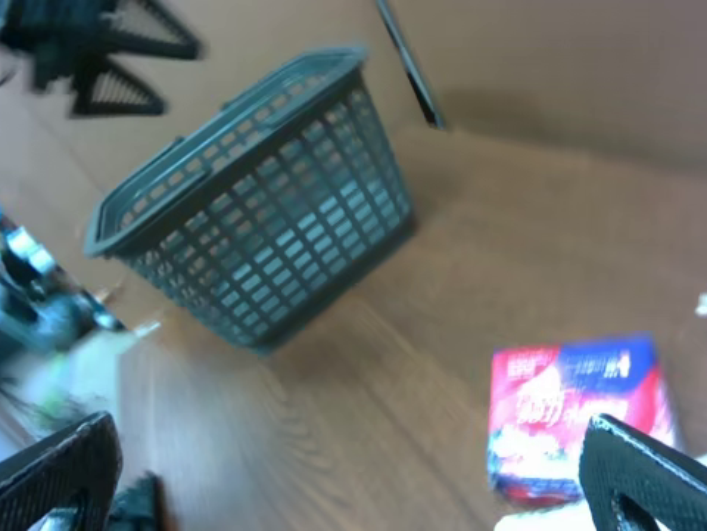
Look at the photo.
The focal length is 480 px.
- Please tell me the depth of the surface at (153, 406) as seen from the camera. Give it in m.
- About 0.751 m.
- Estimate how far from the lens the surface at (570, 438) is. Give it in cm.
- Maybe 35.8 cm.
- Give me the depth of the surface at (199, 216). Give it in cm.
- 56.6 cm, roughly.
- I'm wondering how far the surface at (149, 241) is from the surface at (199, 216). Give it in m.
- 0.063 m
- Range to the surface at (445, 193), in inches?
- Roughly 32.3 in from the viewpoint.
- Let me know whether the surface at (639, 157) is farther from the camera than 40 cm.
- yep
